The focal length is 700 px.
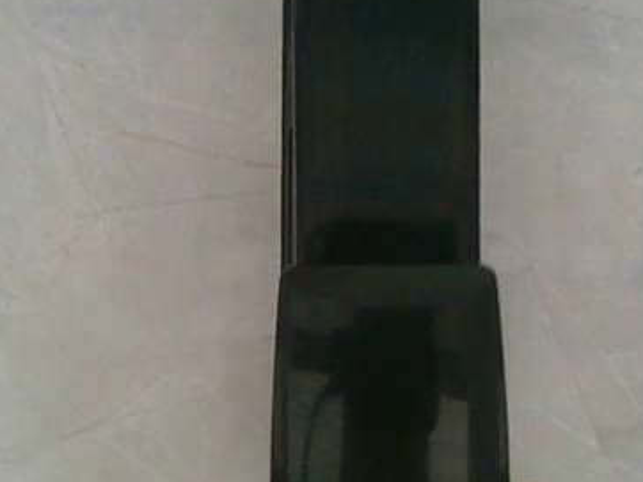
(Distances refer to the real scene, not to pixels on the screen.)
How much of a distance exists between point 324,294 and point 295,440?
17mm

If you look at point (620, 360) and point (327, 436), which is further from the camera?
point (620, 360)

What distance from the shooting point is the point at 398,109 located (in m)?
0.09

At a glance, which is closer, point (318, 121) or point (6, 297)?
point (318, 121)

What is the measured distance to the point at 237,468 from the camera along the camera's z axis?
14.1 centimetres

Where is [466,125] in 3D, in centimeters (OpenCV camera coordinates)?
(1.9, -1.5, 9.2)

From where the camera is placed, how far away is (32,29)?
0.442 feet

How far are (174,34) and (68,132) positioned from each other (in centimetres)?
2.8

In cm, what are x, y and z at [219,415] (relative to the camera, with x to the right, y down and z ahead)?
(-2.0, 3.5, 14.0)

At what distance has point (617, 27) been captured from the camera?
0.13 metres

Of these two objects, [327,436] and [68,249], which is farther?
[68,249]

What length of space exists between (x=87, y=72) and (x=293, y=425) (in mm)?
87

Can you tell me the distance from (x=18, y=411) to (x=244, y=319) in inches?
2.00

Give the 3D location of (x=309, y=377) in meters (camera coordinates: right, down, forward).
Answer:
(-0.001, 0.016, 0.081)

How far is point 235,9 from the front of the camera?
0.13 meters

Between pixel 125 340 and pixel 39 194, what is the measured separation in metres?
0.03

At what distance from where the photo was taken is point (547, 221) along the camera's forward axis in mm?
132

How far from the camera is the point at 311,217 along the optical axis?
0.299ft

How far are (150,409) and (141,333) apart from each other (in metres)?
0.02

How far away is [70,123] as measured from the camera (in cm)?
13.6

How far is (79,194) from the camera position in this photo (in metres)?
0.14
